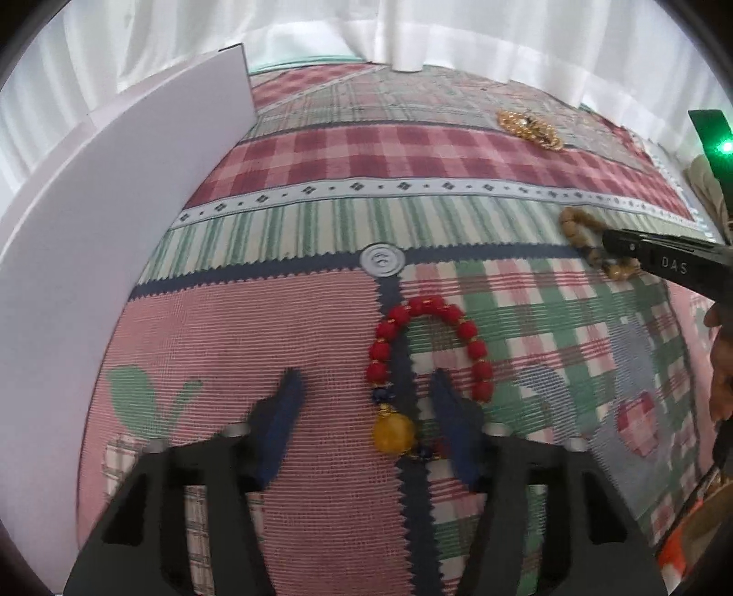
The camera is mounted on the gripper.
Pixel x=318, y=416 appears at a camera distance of 0.111 m.
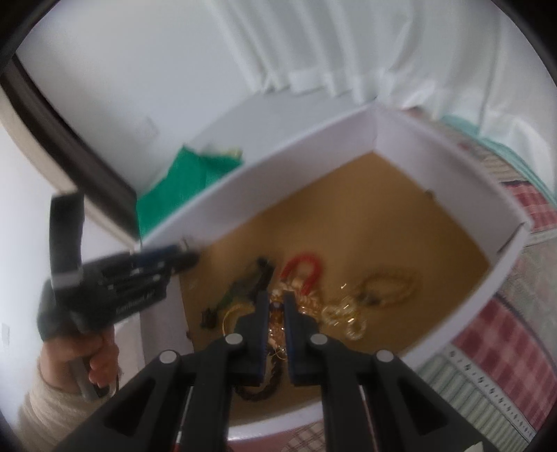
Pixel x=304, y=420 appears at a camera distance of 0.114 m.
